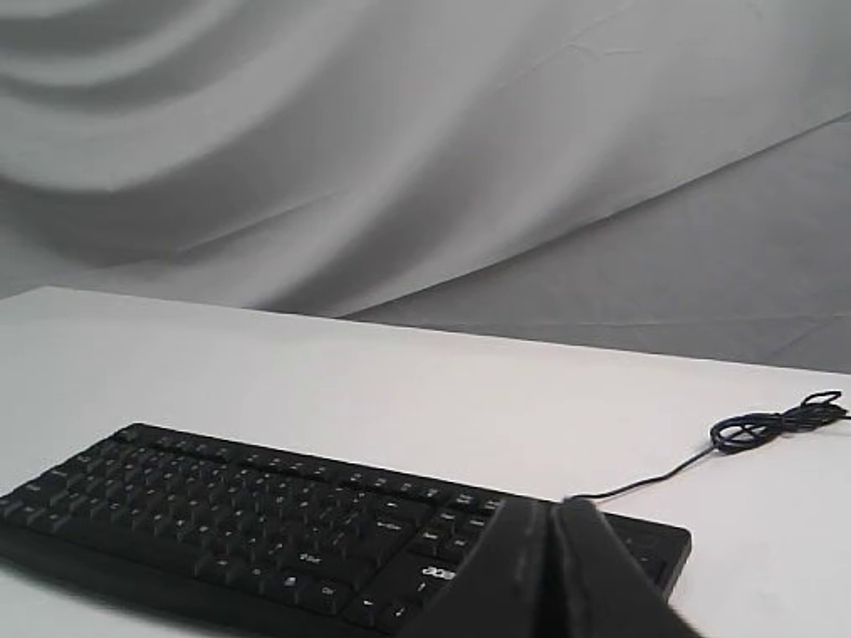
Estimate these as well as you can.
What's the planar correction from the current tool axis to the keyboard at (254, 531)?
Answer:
16.1 centimeters left, 18.2 centimeters down
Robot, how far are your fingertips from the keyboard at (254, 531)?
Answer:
40.1 centimeters
